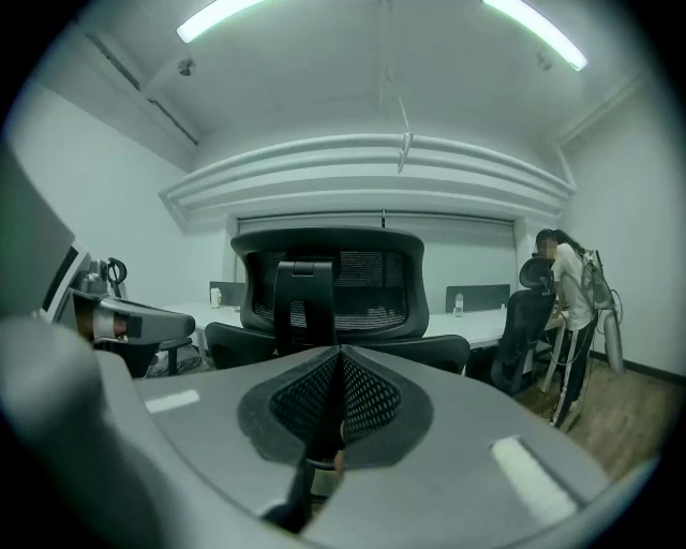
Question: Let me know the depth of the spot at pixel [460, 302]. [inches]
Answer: Measured from the camera, the spot at pixel [460, 302] is 44.0 in away.

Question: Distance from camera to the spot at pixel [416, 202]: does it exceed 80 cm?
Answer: yes

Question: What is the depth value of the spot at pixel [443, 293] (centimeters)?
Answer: The distance between the lens and the spot at pixel [443, 293] is 146.9 cm.

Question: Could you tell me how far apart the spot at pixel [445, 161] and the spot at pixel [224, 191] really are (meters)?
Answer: The Euclidean distance from the spot at pixel [445, 161] to the spot at pixel [224, 191] measures 2.155 m.

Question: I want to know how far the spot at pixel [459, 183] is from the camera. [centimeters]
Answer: Looking through the camera, the spot at pixel [459, 183] is about 122.5 cm away.

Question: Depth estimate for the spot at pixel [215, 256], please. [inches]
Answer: The spot at pixel [215, 256] lies at roughly 60.1 in from the camera.

